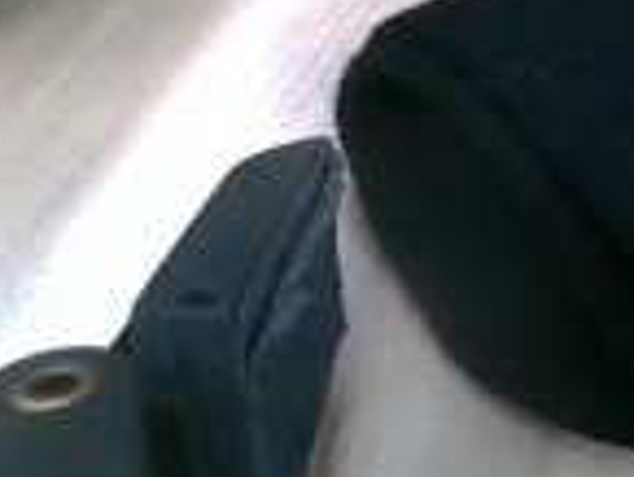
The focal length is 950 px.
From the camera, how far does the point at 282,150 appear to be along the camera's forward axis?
0.314 ft

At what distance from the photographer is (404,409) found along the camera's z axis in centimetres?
11.9

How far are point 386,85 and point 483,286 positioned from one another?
0.080 feet

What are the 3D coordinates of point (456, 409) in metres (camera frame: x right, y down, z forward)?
(0.018, 0.021, 0.119)

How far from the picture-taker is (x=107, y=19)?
0.14 metres

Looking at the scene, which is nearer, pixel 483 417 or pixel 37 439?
pixel 37 439

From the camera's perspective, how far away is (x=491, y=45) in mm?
93

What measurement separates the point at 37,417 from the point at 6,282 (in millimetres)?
57

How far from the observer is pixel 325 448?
0.382 feet

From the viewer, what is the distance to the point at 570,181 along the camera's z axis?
88mm

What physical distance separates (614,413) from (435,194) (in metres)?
0.04

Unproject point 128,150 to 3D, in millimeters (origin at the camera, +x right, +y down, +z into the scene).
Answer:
(-24, -12, 128)

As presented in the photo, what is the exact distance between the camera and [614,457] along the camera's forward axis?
11.9 centimetres

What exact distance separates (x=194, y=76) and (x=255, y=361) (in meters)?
0.07

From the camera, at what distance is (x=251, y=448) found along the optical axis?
7.2cm

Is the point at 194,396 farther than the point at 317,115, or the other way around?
the point at 317,115

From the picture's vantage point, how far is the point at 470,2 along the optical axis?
0.10m

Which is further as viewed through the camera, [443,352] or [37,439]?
[443,352]

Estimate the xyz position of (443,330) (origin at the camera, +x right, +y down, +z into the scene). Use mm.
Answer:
(16, 12, 121)
